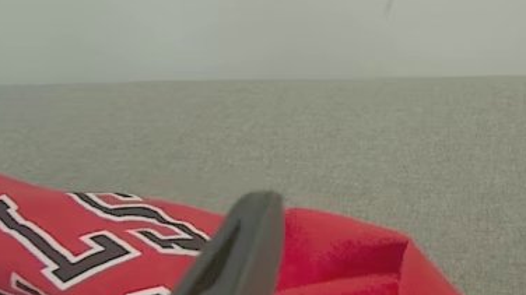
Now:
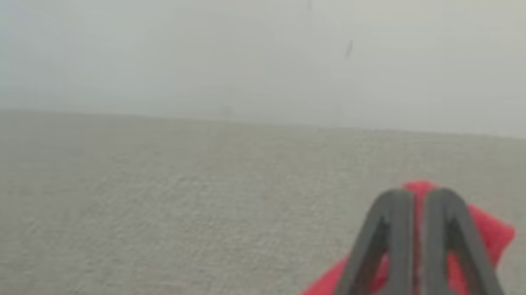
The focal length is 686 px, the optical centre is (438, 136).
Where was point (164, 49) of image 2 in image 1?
[213, 20]
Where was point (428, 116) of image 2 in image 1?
[469, 67]
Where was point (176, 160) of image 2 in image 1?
[245, 111]
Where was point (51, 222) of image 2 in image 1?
[141, 169]
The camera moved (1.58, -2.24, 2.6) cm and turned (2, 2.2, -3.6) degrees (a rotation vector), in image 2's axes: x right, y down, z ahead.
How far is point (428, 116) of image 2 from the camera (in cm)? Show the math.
Match in image 1: (469, 67)
Lens distortion: small
With the camera's turn undone = (469, 67) rotated by (-2, -2.2, 3.6) degrees = (446, 92)
Shift in y = 92 - 116 = -24 px
Pixels from centre = 92 - 136 = -44 px
Depth = (focal length * move down - pixels from centre * move ahead) / shift = (686 * (-2.24) - (-44) * 2.6) / (-24) = (-1536.64 - (-114.4)) / (-24) = -1422.24 / (-24) = 59.3 cm
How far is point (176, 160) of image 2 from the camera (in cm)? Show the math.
Match in image 1: (245, 111)
Lens distortion: small
With the camera's turn undone = (245, 111) rotated by (-2, -2.2, 3.6) degrees = (218, 122)
Shift in x = 218 - 176 = 42 px
Pixels from centre = 218 - 438 = -220 px
Depth = (focal length * move right - pixels from centre * move ahead) / shift = (686 * 1.58 - (-220) * 2.6) / 42 = (1083.88 - (-572)) / 42 = 1655.88 / 42 = 39.4 cm
